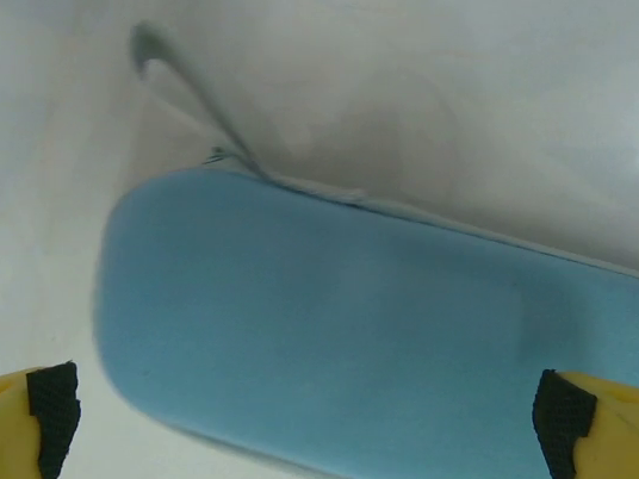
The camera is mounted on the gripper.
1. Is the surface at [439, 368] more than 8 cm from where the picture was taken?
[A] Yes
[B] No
A
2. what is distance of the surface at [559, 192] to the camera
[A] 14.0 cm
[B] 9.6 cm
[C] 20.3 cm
A
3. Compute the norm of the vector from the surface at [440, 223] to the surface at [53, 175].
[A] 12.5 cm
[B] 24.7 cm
A
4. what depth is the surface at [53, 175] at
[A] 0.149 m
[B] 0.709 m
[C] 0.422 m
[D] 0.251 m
A
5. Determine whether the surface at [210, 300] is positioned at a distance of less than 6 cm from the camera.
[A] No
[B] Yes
A
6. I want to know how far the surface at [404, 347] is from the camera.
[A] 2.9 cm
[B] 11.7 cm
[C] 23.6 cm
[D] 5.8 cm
B
